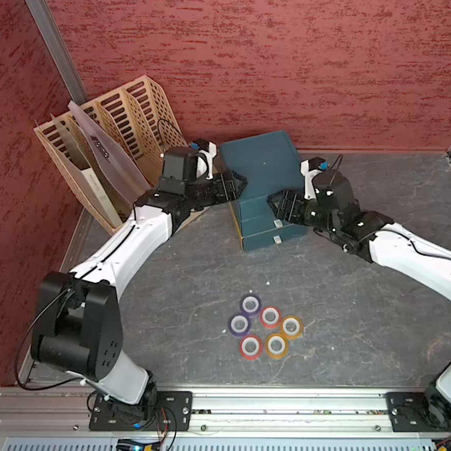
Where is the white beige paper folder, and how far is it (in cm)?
(83, 164), 78.6 cm
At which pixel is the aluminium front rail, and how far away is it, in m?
(263, 414), 0.768 m
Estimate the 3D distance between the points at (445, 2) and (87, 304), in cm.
98.7
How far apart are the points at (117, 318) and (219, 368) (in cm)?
42.1
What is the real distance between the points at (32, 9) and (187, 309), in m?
0.810
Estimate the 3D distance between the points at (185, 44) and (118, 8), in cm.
17.7
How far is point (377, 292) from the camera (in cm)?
92.9
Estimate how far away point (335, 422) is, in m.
0.747
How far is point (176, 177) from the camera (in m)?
0.673
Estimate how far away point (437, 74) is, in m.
1.045
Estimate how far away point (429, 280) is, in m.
0.538
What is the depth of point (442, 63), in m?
1.018
